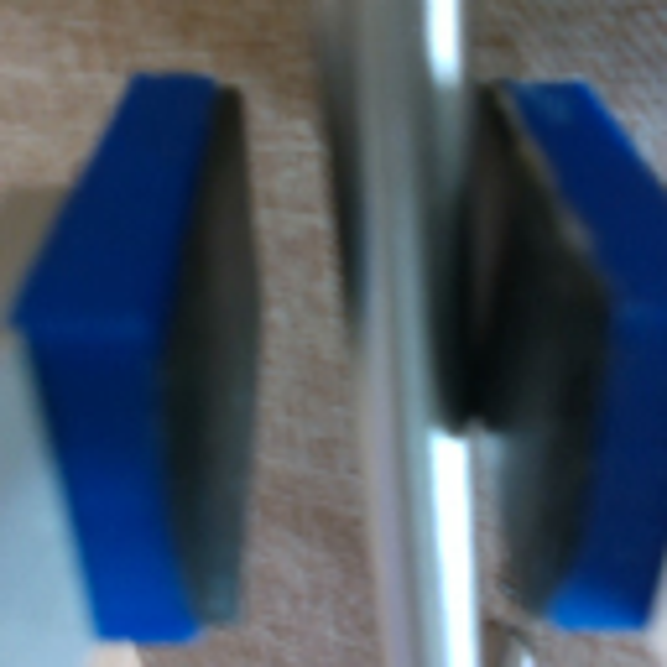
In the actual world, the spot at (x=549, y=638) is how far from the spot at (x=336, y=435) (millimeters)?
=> 46 mm
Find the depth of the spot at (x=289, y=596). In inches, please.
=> 5.4 in
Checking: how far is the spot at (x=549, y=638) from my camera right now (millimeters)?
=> 114 mm
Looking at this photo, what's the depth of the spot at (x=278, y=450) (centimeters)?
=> 12.2 cm
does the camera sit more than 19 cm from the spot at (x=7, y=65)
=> no
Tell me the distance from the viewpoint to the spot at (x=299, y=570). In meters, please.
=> 0.134 m
